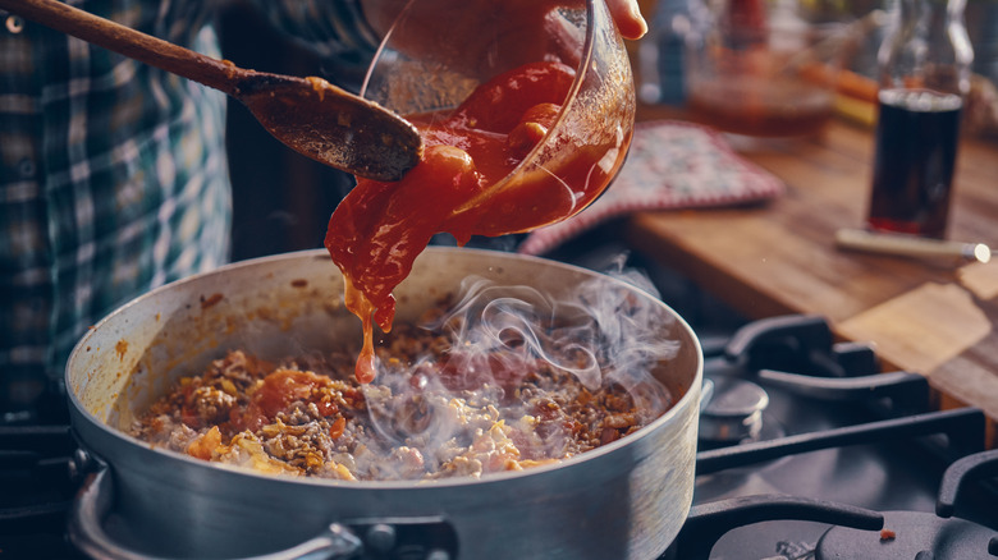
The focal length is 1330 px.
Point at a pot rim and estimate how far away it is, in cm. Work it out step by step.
Location: (387, 486)
Edges: (69, 394), (699, 394)
Size in pixels = 699 − 69 = 630 px
Real size ≈ 28.0 cm
Depth = focal length × real size / size in pixels = 1330 × 28.0 / 630 = 59.1 cm
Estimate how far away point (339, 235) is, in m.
0.69
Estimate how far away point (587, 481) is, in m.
0.58
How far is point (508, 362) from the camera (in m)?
0.79
